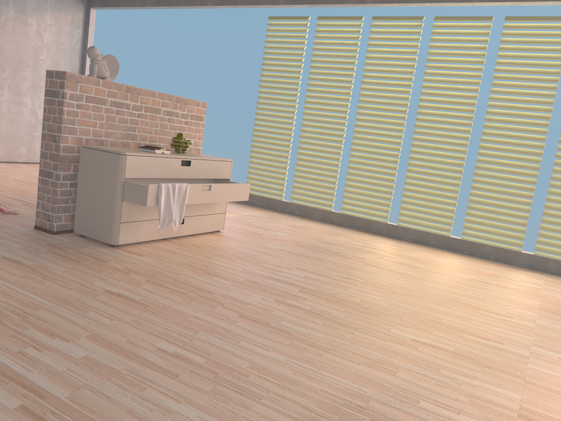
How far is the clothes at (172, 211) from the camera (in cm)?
317.6
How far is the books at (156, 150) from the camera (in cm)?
346.7
